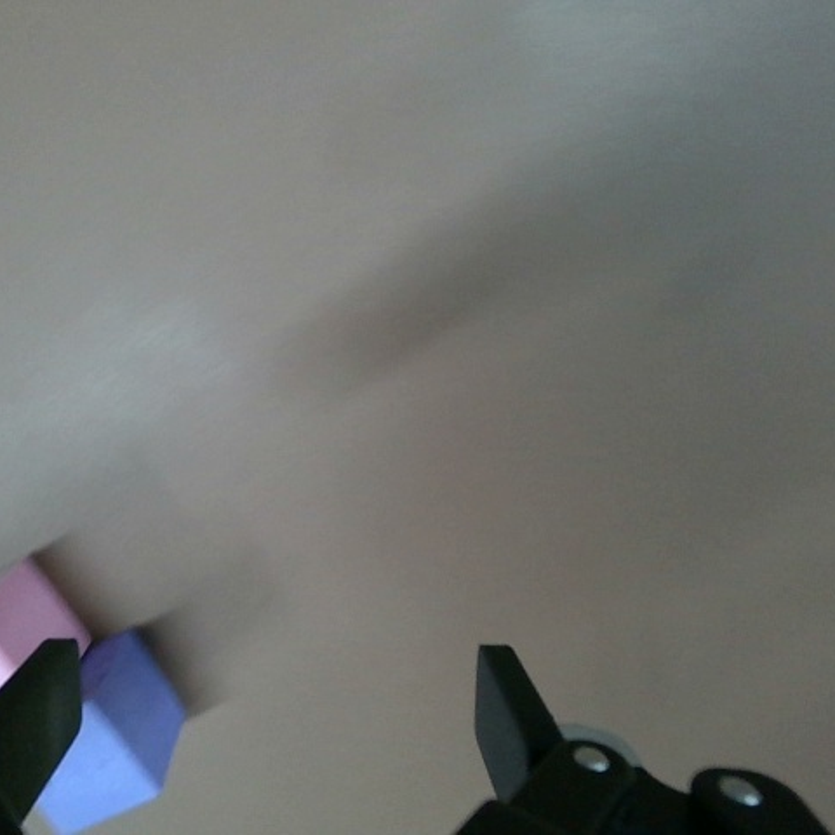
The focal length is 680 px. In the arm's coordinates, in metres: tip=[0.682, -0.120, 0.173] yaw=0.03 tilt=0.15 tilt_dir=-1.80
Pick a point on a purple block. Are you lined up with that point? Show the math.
Purple block: at (115, 738)
Spot straight below the gripper: (315, 466)
Gap right in the image ≈ -0.094 m
Gap up in the image ≈ -0.114 m
Image right, in the arm's axes = (cos(yaw), sin(yaw)) = (cos(0.03), sin(0.03)) = (1.000, 0.030)
Image up, in the arm's axes = (-sin(yaw), cos(yaw)) = (-0.030, 1.000)
Move = gap right × image right + gap up × image up = -0.094 × (1.000, 0.030) + (-0.114) × (-0.030, 1.000) = (-0.091, -0.117) m
Goal = tip + move = (0.682, -0.120) + (-0.091, -0.117) = (0.591, -0.237) m
Length of the move = √((-0.091)² + (-0.117)²) = 0.148 m
Lined up (within 0.02 m)? 0.148 ≥ 0.02, so no
